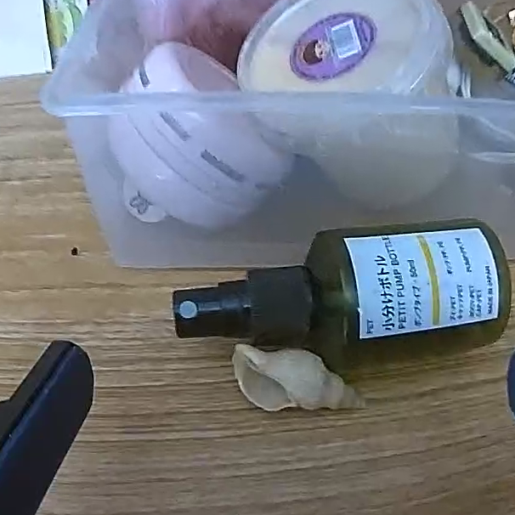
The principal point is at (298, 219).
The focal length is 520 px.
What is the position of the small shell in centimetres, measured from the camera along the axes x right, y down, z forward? (-0.3, 4.8, 13.7)
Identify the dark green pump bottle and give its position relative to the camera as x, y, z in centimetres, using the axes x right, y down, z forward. (1.7, 2.6, 12.9)
